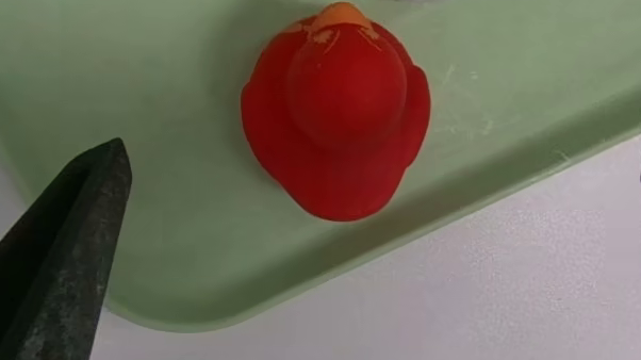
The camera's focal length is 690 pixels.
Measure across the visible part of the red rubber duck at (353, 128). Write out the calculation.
Real span ≈ 4.6 cm
Opposite edges: (268, 43), (402, 177)
Span in the image = √((402 - 268)² + (177 - 43)²) = 190 px
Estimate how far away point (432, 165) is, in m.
0.197
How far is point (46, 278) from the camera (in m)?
0.085
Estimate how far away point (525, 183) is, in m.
0.194
